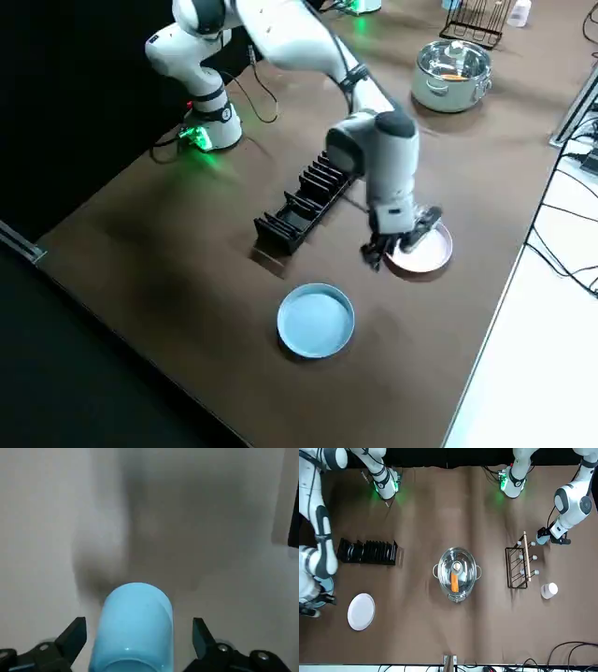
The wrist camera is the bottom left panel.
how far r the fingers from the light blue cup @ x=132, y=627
3.1cm
